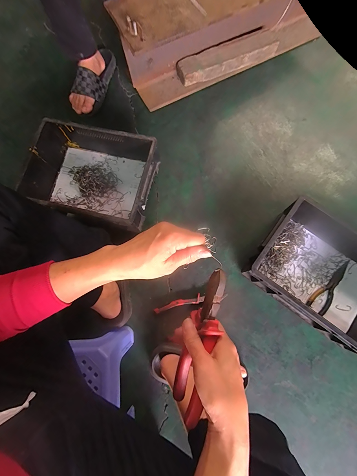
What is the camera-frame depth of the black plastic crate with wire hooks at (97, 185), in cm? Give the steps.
Opposite edges: (26, 161), (149, 192)
Real size across the view ~ 36.6 cm
Size in the image = sqrt((149 - 26)**2 + (192 - 161)**2) = 127 px
Focal length ~ 220 px
Depth = focal length * real size / size in the image = 220 * 36.6 / 127 = 63.4 cm
